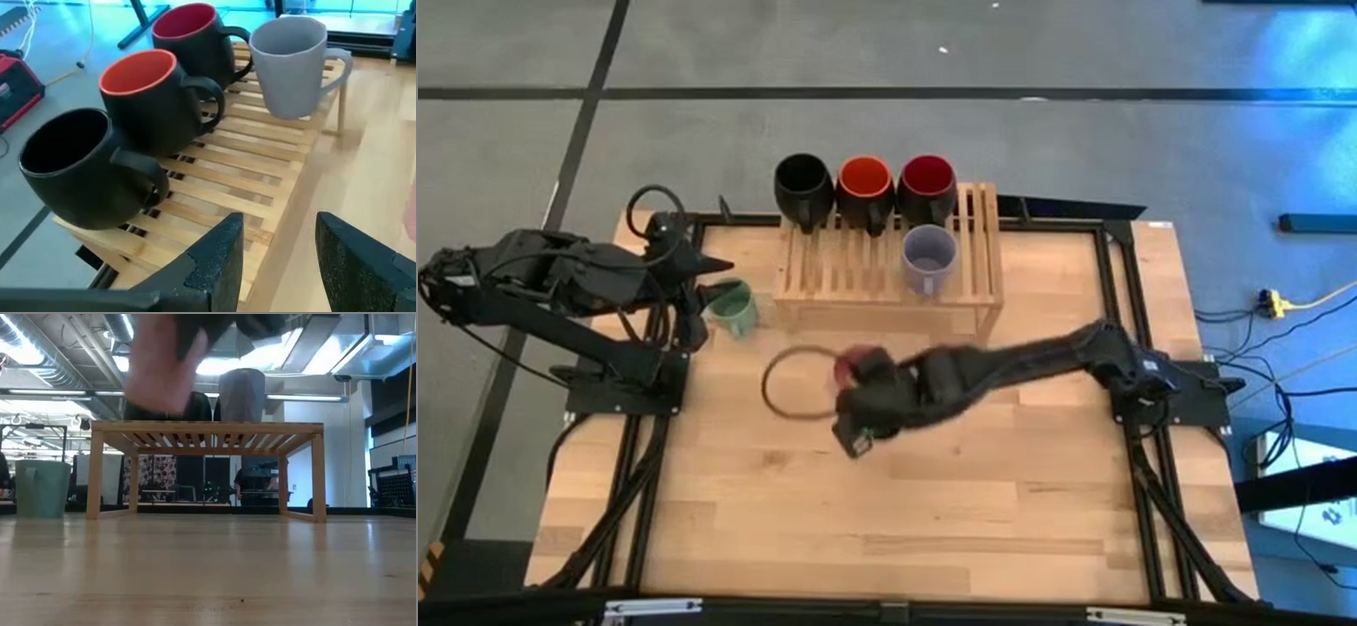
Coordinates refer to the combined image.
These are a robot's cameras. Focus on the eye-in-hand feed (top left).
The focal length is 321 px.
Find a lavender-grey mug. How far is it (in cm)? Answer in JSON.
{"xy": [291, 66], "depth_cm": 34.7}
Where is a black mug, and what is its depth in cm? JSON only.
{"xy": [78, 170], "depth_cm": 26.8}
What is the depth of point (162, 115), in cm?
34.1
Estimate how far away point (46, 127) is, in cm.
31.4
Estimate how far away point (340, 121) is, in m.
0.60
